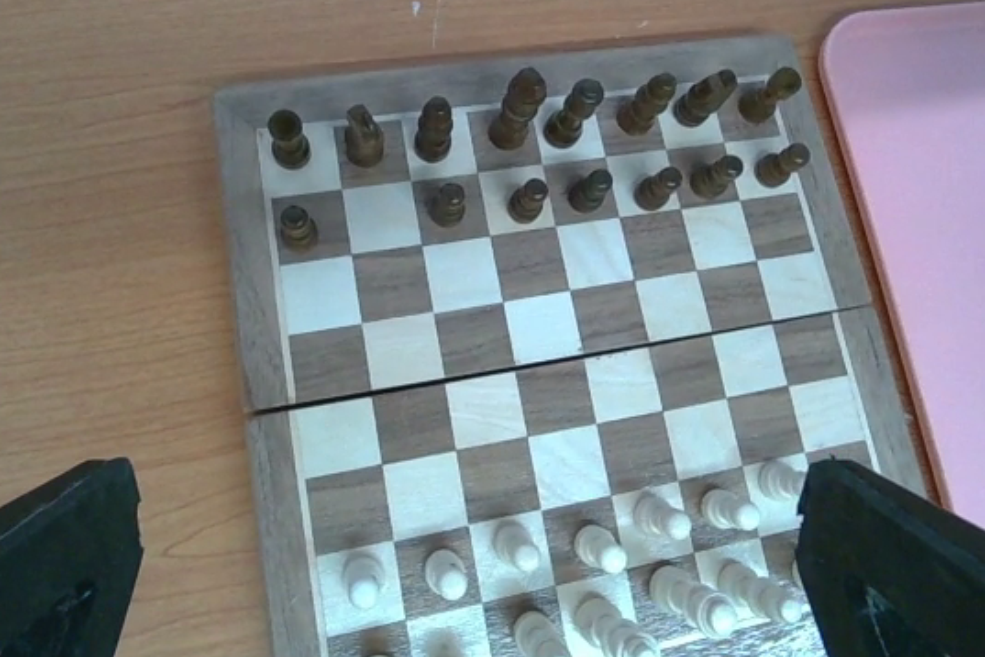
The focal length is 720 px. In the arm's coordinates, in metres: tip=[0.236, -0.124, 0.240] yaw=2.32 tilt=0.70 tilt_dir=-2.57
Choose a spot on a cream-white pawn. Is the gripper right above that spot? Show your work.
Cream-white pawn: at (677, 591)
Where the gripper would land: (396, 457)
Gap right in the image ~ 0.109 m
Gap up in the image ~ -0.051 m
Image right, in the arm's axes = (cos(yaw), sin(yaw)) = (cos(2.32), sin(2.32)) = (-0.681, 0.732)
Image up, in the arm's axes = (-sin(yaw), cos(yaw)) = (-0.732, -0.681)
Move = gap right * image right + gap up * image up = 0.109 * (-0.681, 0.732) + (-0.051) * (-0.732, -0.681) = (-0.037, 0.115) m
Target = tip + move = (0.236, -0.124) + (-0.037, 0.115) = (0.199, -0.009) m
Length of the move = sqrt((-0.037)**2 + 0.115**2) = 0.121 m
Lined up (within 0.02 m)? 0.121 >= 0.02, so no
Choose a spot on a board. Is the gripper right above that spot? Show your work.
Board: at (464, 377)
Where the gripper would land: (396, 457)
Gap right in the image ~ 0.028 m
Gap up in the image ~ 0.033 m
Image right, in the arm's axes = (cos(yaw), sin(yaw)) = (cos(2.32), sin(2.32)) = (-0.681, 0.732)
Image up, in the arm's axes = (-sin(yaw), cos(yaw)) = (-0.732, -0.681)
Move = gap right * image right + gap up * image up = 0.028 * (-0.681, 0.732) + 0.033 * (-0.732, -0.681) = (-0.043, -0.002) m
Target = tip + move = (0.236, -0.124) + (-0.043, -0.002) = (0.193, -0.126) m
Length of the move = sqrt((-0.043)**2 + (-0.002)**2) = 0.043 m
Lined up (within 0.02 m)? 0.043 >= 0.02, so no
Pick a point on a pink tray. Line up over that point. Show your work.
Pink tray: at (941, 96)
Where the gripper would land: (396, 457)
Gap right in the image ~ 0.298 m
Gap up in the image ~ 0.190 m
Image right, in the arm's axes = (cos(yaw), sin(yaw)) = (cos(2.32), sin(2.32)) = (-0.681, 0.732)
Image up, in the arm's axes = (-sin(yaw), cos(yaw)) = (-0.732, -0.681)
Move = gap right * image right + gap up * image up = 0.298 * (-0.681, 0.732) + 0.190 * (-0.732, -0.681) = (-0.342, 0.089) m
Target = tip + move = (0.236, -0.124) + (-0.342, 0.089) = (-0.106, -0.035) m
Length of the move = sqrt((-0.342)**2 + 0.089**2) = 0.353 m
Lined up to begin with (within 0.02 m)? 0.353 >= 0.02, so no
